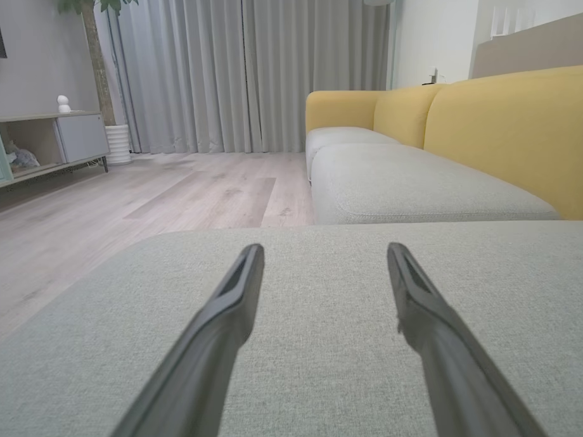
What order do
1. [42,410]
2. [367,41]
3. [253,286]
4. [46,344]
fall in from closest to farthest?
1. [253,286]
2. [42,410]
3. [46,344]
4. [367,41]

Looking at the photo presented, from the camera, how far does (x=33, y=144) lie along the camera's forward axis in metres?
2.277

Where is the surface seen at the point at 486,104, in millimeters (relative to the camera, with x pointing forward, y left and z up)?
(1038, -694, 412)

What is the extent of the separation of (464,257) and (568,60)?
47.90 inches

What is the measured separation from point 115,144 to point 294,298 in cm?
329.1

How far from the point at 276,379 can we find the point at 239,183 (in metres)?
2.149

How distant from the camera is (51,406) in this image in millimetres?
214

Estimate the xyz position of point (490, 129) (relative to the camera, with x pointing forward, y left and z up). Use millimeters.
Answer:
(1007, -691, 312)

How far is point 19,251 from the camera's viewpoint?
1.337m

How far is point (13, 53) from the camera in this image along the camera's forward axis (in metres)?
2.238

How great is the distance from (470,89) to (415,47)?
1.686 meters

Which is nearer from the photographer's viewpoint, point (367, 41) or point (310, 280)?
point (310, 280)

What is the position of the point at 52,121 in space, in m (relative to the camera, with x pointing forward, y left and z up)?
(2.227, 1.611, 0.657)

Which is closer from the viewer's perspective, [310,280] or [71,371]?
[71,371]

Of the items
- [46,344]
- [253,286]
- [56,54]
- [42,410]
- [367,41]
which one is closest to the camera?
[253,286]

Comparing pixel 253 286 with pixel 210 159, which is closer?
pixel 253 286

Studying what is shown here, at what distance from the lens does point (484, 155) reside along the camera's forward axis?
1.040m

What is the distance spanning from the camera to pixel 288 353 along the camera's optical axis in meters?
0.236

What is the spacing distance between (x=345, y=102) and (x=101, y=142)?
81.80 inches

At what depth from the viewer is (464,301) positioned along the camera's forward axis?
27.0 centimetres

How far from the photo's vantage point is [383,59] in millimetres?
3409

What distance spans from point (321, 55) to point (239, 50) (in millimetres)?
890

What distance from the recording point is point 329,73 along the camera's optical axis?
136.99 inches
